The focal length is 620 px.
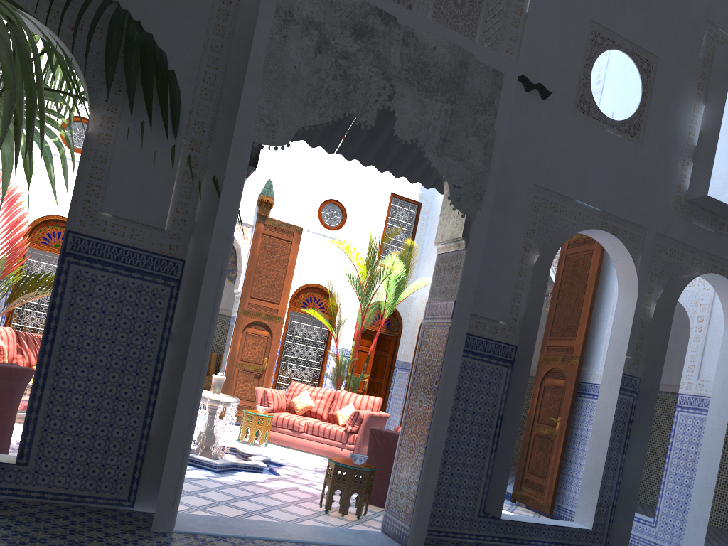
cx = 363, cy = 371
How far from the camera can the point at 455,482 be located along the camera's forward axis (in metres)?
3.35

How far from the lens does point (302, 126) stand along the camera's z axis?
2.59 meters

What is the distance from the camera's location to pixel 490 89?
9.66 feet

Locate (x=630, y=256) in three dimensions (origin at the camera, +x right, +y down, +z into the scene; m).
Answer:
(1.52, -0.66, 3.54)

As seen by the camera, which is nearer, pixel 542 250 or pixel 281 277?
pixel 542 250

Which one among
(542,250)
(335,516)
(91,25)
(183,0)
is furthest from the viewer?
(335,516)

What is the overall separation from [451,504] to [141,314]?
184 centimetres

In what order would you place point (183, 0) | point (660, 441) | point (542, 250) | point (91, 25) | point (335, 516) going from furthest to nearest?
point (660, 441) > point (335, 516) > point (542, 250) > point (183, 0) > point (91, 25)

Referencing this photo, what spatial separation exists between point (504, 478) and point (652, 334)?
1.39 meters

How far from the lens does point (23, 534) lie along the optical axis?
6.97 feet

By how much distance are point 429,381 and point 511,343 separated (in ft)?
2.19

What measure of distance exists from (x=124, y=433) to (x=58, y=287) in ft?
2.15

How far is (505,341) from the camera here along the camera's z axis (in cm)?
342

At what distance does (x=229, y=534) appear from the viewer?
2.59m

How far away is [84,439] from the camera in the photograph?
8.52 ft

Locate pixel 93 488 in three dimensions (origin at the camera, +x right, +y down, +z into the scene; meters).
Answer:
(-1.14, 0.49, 2.62)

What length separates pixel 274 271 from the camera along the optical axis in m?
7.52

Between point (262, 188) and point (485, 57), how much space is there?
16.1 ft

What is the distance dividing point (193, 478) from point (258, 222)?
418 cm

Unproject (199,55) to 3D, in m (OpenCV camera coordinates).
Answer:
(-0.71, -1.36, 2.67)

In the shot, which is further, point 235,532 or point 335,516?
point 335,516

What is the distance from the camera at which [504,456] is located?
11.1 ft

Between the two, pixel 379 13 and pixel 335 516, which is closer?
pixel 379 13
